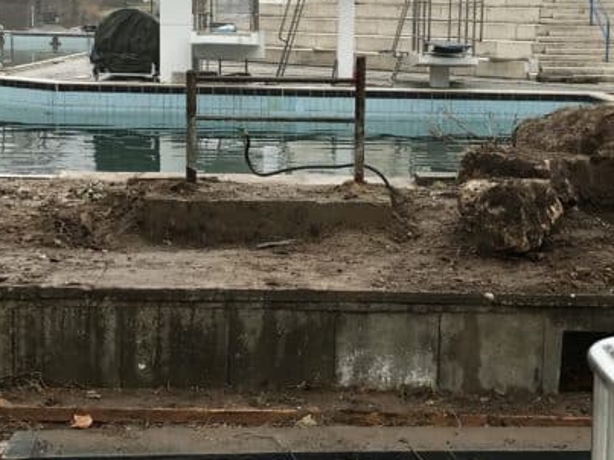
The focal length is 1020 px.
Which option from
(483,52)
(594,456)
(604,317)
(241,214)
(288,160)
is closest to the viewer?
(594,456)

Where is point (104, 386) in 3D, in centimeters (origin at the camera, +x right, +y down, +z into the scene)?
(-85, 65, 444)

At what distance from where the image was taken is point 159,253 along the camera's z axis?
5.01m

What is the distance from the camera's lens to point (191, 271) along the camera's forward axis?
15.2ft

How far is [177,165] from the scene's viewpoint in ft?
48.5

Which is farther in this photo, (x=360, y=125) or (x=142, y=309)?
(x=360, y=125)

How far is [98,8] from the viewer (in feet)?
198

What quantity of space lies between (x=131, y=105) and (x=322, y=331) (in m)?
14.7

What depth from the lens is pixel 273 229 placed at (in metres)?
5.38

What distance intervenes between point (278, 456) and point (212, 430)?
37 cm

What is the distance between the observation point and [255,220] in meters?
5.37

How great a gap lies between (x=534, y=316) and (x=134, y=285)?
66.4 inches

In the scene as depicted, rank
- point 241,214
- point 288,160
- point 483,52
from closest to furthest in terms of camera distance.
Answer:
point 241,214, point 288,160, point 483,52

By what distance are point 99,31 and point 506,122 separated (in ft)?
29.2

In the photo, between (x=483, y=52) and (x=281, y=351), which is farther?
(x=483, y=52)

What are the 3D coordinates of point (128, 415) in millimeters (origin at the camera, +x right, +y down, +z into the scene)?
(-704, 727, 4203)

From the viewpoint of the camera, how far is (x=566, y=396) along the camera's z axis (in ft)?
14.5

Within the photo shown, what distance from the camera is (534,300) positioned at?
4.31 meters

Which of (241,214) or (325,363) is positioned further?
(241,214)

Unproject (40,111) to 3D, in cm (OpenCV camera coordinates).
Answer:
(-481, -216, 1871)

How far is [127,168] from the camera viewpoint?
1420 cm

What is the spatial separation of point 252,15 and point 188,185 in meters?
22.0

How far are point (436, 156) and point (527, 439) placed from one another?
11.6 m
